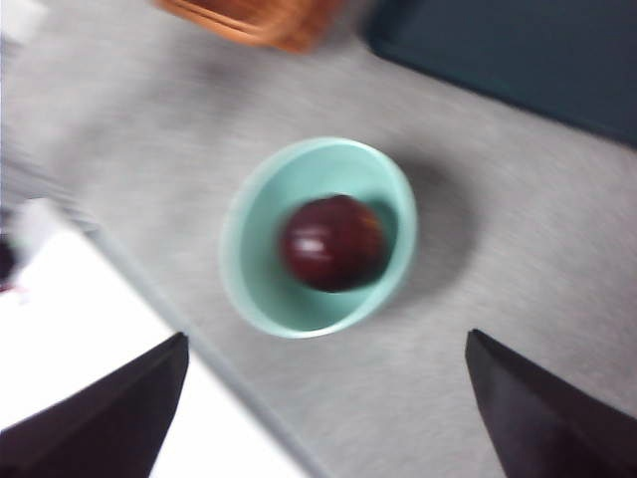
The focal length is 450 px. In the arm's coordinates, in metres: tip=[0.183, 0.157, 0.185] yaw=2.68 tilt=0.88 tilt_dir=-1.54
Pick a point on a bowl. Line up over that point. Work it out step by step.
Bowl: at (249, 269)
Spot straight below the gripper: (463, 382)
Offset right in the picture ≈ -0.113 m
Offset up in the picture ≈ 0.066 m
Picture right, in the arm's axes = (cos(yaw), sin(yaw)) = (cos(2.68), sin(2.68)) = (-0.895, 0.445)
Picture up, in the arm's axes = (-sin(yaw), cos(yaw)) = (-0.445, -0.895)
Move = offset right × picture right + offset up × picture up = -0.113 × (-0.895, 0.445) + 0.066 × (-0.445, -0.895) = (0.072, -0.109) m
New position = tip + move = (0.183, 0.157) + (0.072, -0.109) = (0.255, 0.048) m
Distance to move = √(0.072² + (-0.109)²) = 0.131 m
Lined up already (within 0.02 m)? 0.131 ≥ 0.02, so no
